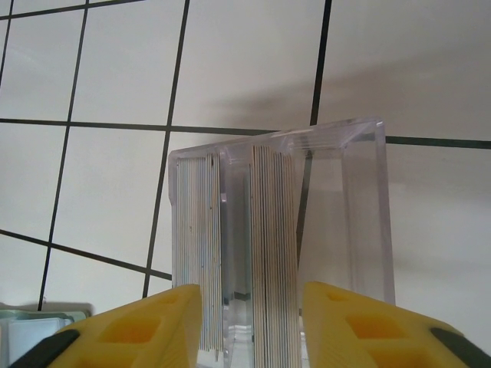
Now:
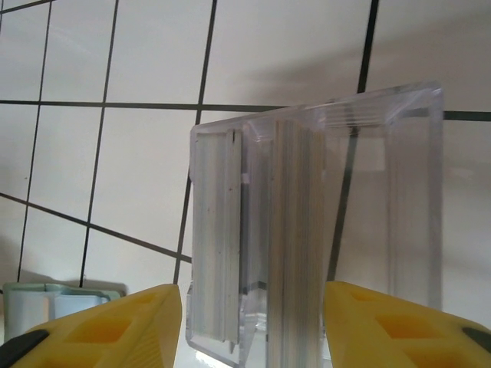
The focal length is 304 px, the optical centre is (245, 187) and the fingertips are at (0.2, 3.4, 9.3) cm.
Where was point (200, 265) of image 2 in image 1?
[183, 279]
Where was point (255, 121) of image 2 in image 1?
[229, 146]
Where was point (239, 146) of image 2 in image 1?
[218, 169]
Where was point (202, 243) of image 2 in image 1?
[184, 258]
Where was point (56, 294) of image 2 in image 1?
[11, 320]
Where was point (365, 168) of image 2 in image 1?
[321, 185]
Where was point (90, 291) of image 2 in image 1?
[50, 314]
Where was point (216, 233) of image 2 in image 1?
[198, 248]
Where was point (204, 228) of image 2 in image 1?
[186, 244]
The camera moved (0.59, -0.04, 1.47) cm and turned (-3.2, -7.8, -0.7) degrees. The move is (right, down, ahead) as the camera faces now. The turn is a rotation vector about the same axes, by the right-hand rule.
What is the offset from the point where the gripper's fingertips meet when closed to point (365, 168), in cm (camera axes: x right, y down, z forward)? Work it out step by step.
In image 1: (321, 185)
Lens distortion: small
With the camera's turn undone = (321, 185) rotated by (3.2, 7.8, 0.7) degrees = (367, 169)
Parallax in x = 367 - 365 = 2 px, too small to triangulate
Estimated depth: about 14.8 cm
Right of the camera = (x - centre x) * depth / focal length = (365 - 245) * 14.8 / 304 = 5.8 cm
Down from the camera = (y - centre y) * depth / focal length = (168 - 187) * 14.8 / 304 = -0.9 cm
From the fingertips = (right, down, depth) - fingertips = (5.8, -0.9, 14.8) - (0.2, 3.4, 9.3) = (5.6, -4.3, 5.5) cm
Would the fingertips close on that exact spot? no
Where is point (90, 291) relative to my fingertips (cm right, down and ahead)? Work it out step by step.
In image 1: (50, 314)
Lens distortion: small
With the camera's turn undone = (50, 314) rotated by (3.2, 7.8, 0.7) degrees = (106, 284)
Parallax in x = 106 - 90 = 16 px
Pixels from centre = 106 - 245 = -139 px
Depth = (focal length * move right - pixels from centre * move ahead) / parallax = (304 * 0.59 - (-139) * 1.47) / 16 = (179.36 - (-204.33)) / 16 = 383.69 / 16 = 24.0 cm
Right of the camera: about -12.4 cm
Down from the camera: about 8.3 cm
From the fingertips = (right, down, depth) - fingertips = (-12.4, 8.3, 24.0) - (0.2, 3.4, 9.3) = (-12.6, 4.9, 14.7) cm
Would the fingertips close on that exact spot? no
